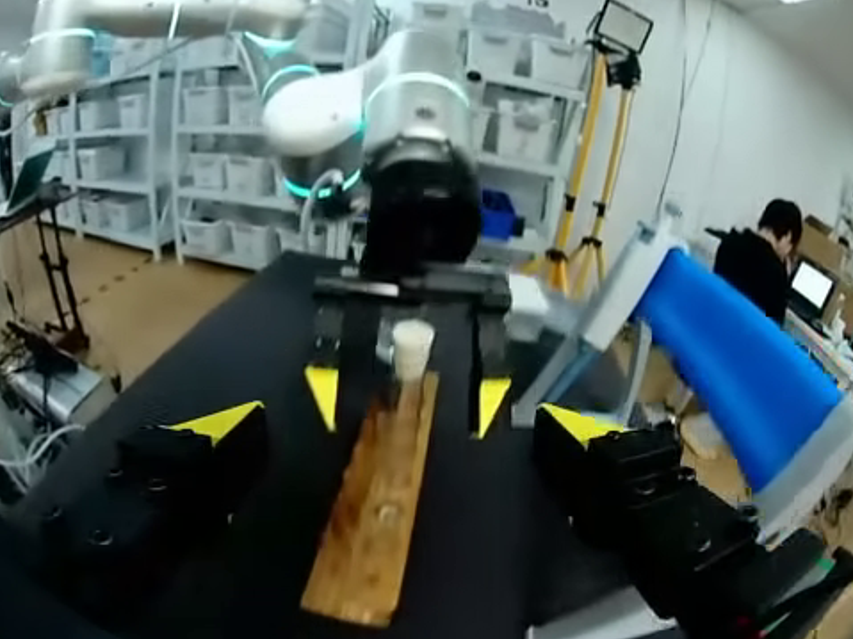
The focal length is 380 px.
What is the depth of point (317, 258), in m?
0.814
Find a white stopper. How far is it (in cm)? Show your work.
Position in the image: (414, 337)
Opposite edges: (413, 319), (413, 380)
Span in pixels = 380 - 319 = 61 px
True span ≈ 3.5 cm
Depth = focal length * true span / span in pixels = 380 * 3.5 / 61 = 21.8 cm
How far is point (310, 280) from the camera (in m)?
0.714
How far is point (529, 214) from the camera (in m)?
2.337
